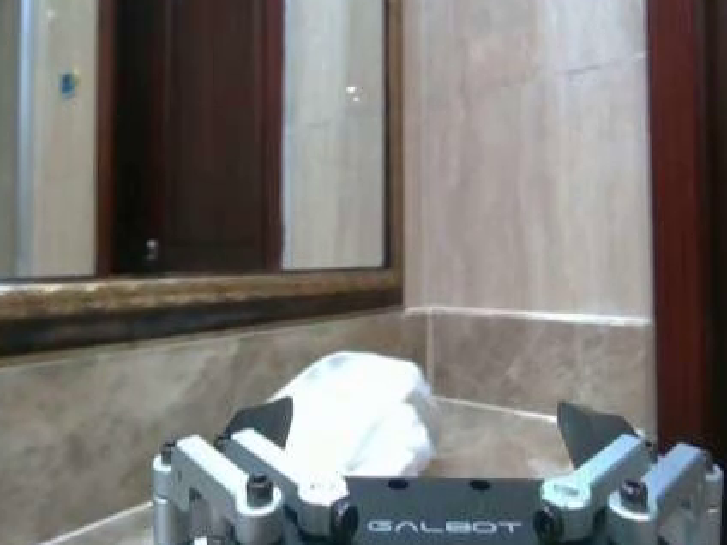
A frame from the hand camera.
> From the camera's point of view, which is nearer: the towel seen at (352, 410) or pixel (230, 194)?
That would be the towel seen at (352, 410).
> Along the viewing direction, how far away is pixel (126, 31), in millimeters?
That's 1675 mm.
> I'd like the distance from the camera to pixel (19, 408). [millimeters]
501 mm from the camera.
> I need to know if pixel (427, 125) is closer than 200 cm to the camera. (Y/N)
Y
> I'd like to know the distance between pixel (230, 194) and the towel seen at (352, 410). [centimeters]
100.5 cm
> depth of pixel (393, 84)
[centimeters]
The depth is 90.2 cm.
